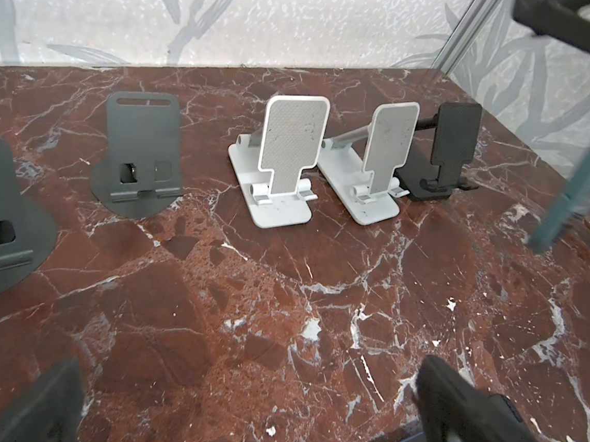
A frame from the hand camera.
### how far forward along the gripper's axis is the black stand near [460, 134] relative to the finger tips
Measured along the approach axis, the fingertips are short of the black stand near [460, 134] by 12.7 in.

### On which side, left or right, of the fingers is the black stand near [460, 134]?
With respect to the fingers, the black stand near [460, 134] is located on the right.

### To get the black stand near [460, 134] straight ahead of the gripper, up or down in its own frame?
In the tool frame, the vertical direction toward the black stand near [460, 134] is down.

